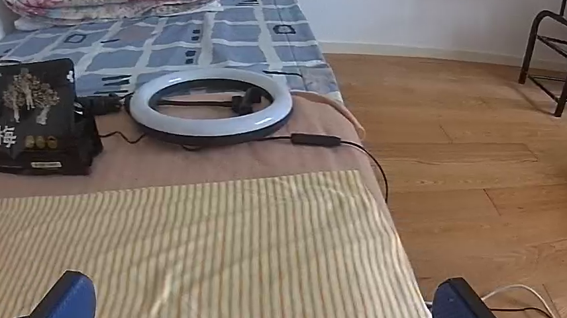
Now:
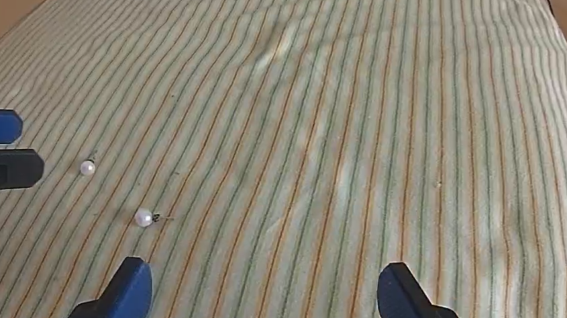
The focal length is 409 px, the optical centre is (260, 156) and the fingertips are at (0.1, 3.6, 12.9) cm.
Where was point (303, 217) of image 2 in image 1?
out of view
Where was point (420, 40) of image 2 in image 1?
[264, 265]
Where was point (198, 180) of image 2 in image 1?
out of view
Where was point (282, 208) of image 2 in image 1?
out of view
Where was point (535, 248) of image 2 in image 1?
out of view
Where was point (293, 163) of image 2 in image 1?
out of view
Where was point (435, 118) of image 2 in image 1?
out of view
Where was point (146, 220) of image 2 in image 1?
out of view
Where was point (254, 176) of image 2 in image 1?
out of view
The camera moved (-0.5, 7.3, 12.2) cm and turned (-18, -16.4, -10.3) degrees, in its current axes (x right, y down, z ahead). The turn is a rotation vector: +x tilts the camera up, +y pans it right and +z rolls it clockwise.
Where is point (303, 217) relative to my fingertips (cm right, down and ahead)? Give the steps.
Same point in image 1: out of view, so can't triangulate
Estimated depth: about 18.9 cm
Right of the camera = (x - centre x) * depth / focal length = (303 - 260) * 18.9 / 409 = 2.0 cm
Down from the camera = (y - centre y) * depth / focal length = (217 - 156) * 18.9 / 409 = 2.8 cm
From the fingertips = (right, down, depth) - fingertips = (2.0, 2.8, 18.9) - (0.1, 3.6, 12.9) = (1.9, -0.8, 6.0) cm
If I closed now, would that point be between the fingertips? no
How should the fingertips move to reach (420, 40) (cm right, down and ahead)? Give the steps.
Same point in image 1: (264, 265)
Lens distortion: too large to triangulate
Estimated depth: about 26.0 cm
Right of the camera: about 11.1 cm
Down from the camera: about -8.1 cm
From the fingertips = (right, down, depth) - fingertips = (11.1, -8.1, 26.0) - (0.1, 3.6, 12.9) = (11.0, -11.7, 13.1) cm
If I closed now, would that point be between the fingertips? no
